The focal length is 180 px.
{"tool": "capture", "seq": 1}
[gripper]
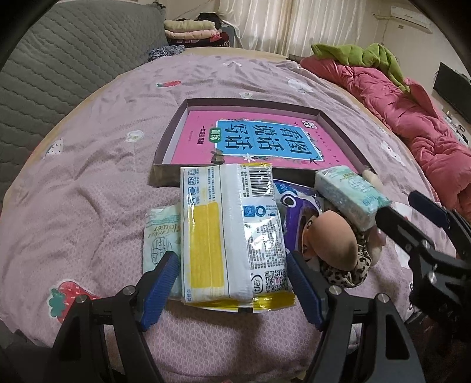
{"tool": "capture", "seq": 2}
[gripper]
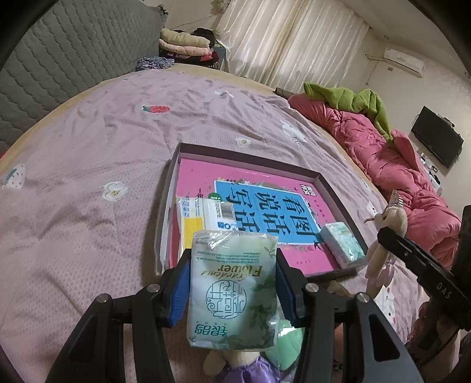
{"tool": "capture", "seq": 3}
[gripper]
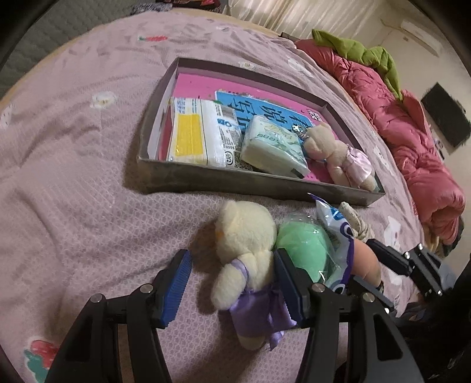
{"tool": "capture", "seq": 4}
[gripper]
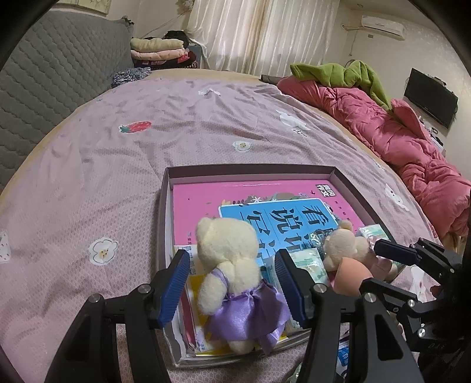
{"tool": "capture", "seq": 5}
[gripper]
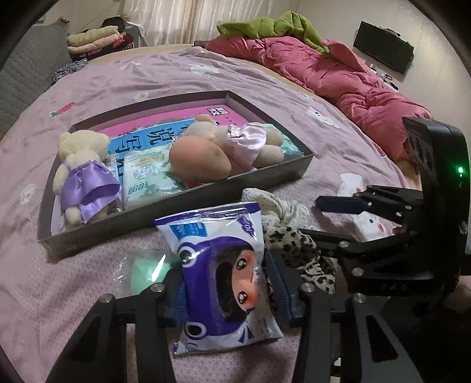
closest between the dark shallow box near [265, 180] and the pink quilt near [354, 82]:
The dark shallow box
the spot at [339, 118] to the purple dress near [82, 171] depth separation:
0.31 m
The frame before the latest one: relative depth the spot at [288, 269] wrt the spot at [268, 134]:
-0.30 m
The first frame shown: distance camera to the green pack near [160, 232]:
0.14 m
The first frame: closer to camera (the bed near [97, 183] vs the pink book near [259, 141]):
The bed
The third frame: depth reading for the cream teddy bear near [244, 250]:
0.10 m
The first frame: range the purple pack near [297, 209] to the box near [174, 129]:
0.22 m
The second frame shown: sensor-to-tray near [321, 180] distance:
0.36 m
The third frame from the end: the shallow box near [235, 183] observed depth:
0.13 m
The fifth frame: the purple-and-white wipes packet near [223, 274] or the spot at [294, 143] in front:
The purple-and-white wipes packet near [223, 274]
